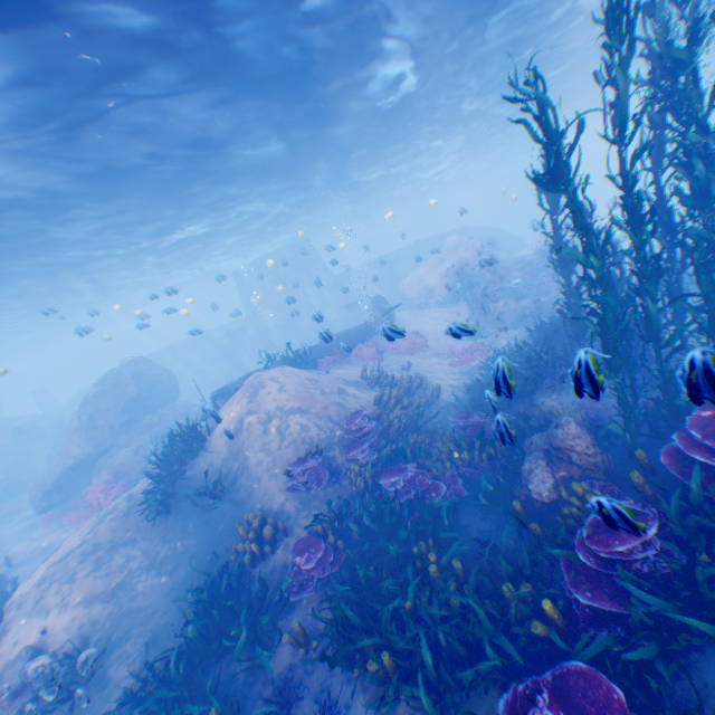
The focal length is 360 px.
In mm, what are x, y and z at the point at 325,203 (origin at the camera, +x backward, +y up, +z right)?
(-32625, 14019, -2906)

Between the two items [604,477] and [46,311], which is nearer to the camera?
[604,477]

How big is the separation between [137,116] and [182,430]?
10021 millimetres

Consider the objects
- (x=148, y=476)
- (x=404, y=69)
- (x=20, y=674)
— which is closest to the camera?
(x=20, y=674)

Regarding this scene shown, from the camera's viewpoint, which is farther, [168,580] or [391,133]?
[391,133]

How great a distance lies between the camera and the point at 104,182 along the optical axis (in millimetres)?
14328

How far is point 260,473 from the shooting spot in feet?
32.7

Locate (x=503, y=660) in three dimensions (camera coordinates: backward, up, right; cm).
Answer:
(-475, -403, 194)

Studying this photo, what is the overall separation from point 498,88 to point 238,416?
22871mm

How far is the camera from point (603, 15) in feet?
16.2

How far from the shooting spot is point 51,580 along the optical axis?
8914 mm

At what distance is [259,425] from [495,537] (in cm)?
689

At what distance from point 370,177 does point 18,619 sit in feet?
101

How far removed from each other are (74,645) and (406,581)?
7.34 metres

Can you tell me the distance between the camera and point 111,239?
2095 cm

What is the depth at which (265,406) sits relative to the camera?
1113cm

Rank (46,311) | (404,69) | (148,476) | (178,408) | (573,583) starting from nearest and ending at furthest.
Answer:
(573,583), (148,476), (404,69), (46,311), (178,408)

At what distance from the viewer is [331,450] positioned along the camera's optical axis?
1026cm

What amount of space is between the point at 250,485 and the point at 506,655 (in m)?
7.03

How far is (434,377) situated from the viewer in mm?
15734

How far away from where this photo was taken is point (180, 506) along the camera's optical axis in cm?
1019

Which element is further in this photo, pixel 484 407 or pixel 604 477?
pixel 484 407

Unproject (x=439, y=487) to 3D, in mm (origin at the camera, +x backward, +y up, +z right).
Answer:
(-8703, -3168, 1999)
